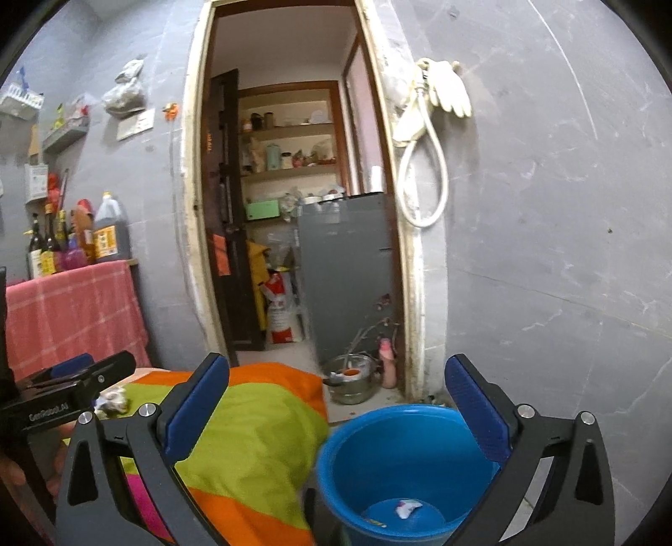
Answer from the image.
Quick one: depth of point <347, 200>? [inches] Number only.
45.6
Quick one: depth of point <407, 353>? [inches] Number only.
37.6
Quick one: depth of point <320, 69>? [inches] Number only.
68.1
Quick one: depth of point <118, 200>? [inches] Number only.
25.3
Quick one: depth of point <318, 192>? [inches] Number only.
80.9
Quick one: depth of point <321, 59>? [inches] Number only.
65.3
